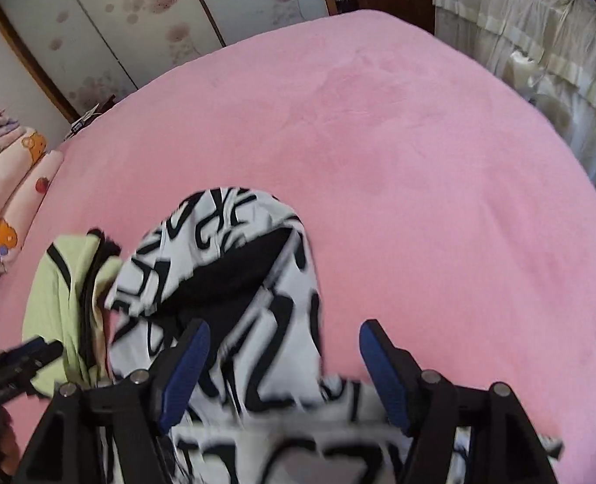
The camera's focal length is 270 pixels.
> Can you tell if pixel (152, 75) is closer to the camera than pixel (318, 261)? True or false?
False
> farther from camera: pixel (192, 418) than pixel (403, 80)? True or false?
False
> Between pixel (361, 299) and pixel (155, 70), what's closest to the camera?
pixel (361, 299)
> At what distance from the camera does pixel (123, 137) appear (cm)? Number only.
64
